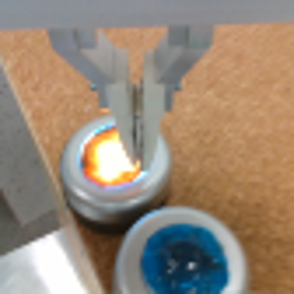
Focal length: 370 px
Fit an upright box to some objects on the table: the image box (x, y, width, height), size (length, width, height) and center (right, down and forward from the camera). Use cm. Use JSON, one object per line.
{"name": "silver metal can", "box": [60, 116, 112, 112], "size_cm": [6.5, 6.0, 4.2], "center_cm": [-1.9, 2.1, 23.4]}

